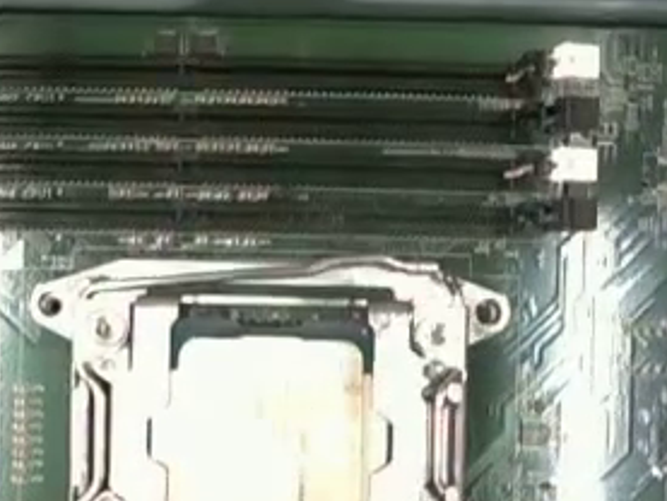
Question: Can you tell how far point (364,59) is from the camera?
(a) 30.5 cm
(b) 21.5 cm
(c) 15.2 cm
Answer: b

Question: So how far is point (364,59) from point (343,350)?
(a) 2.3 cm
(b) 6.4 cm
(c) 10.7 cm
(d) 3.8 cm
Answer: b

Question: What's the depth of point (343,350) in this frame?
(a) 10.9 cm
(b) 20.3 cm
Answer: b

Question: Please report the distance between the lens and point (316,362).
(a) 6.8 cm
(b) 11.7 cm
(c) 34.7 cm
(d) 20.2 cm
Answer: d

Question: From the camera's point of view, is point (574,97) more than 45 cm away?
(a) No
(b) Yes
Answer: a

